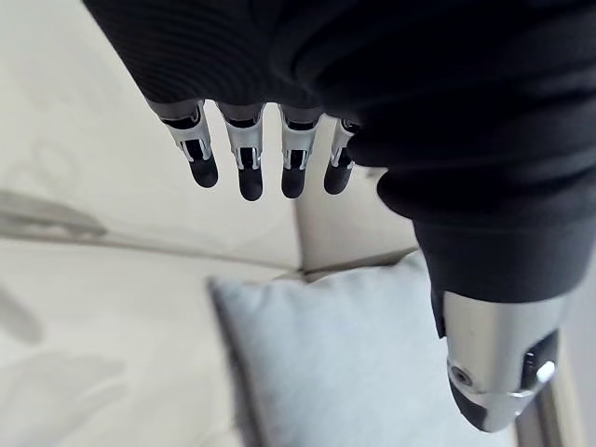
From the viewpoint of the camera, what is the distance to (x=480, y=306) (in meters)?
0.070

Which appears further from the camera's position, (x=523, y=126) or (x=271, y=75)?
(x=271, y=75)

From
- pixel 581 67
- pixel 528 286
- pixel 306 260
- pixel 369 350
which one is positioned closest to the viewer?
pixel 581 67

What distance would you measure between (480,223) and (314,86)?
0.044 m

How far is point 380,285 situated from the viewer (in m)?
0.385

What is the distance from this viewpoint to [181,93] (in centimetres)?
8.2

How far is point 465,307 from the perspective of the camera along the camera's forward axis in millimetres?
73

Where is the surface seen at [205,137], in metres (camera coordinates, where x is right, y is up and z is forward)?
(-0.050, 0.047, 0.141)

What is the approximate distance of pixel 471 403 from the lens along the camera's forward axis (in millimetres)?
99

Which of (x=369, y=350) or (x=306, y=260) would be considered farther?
(x=306, y=260)

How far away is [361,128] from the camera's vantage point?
64 mm

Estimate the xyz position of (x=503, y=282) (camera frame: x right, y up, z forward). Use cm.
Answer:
(4.4, -1.1, 6.3)

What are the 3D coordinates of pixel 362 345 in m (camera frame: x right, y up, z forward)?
(0.067, -0.132, 0.331)

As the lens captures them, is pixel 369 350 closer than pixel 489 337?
No

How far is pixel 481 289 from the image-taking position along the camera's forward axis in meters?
0.067

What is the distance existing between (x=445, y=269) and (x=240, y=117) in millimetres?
106

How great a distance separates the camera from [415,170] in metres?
0.061

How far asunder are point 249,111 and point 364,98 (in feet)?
0.256

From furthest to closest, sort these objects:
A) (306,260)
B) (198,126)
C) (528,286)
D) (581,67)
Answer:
(306,260)
(198,126)
(528,286)
(581,67)

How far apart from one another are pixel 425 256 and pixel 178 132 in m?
0.117

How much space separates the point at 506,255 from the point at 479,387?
0.049 m

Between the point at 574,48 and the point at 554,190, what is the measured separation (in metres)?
0.022

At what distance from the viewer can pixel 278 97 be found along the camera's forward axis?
0.077 meters
